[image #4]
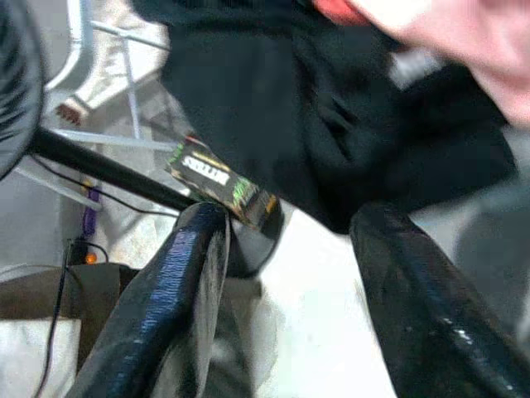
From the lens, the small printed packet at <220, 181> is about twenty-nine inches away.
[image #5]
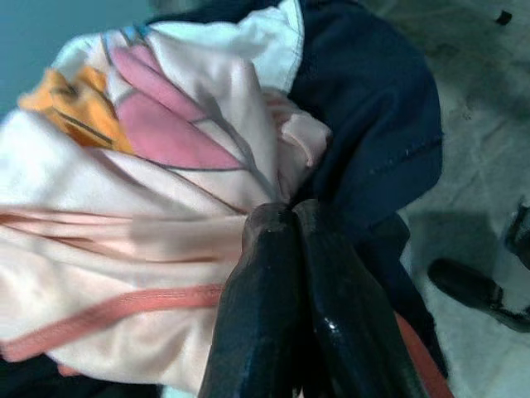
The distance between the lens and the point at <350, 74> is seven inches.
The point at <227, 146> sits six inches from the camera.
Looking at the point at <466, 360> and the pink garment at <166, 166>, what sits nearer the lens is the pink garment at <166, 166>.
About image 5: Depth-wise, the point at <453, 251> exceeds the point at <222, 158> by twenty-one inches.
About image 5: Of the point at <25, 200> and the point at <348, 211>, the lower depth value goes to the point at <25, 200>.
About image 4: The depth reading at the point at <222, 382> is thirty-one inches.
